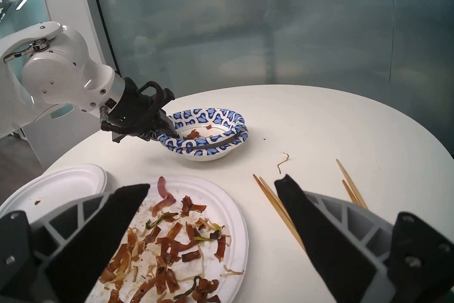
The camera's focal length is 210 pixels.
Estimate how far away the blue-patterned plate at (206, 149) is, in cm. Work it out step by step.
Real span: about 16.6 cm
Edges: (159, 141), (246, 127)
Span in the image = sqrt((246 - 159)^2 + (141 - 127)^2) = 88 px
Depth = focal length * real span / span in the image = 210 * 16.6 / 88 = 39.6 cm
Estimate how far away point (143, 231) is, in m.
0.28
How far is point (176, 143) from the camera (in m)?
0.37
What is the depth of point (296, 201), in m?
0.09
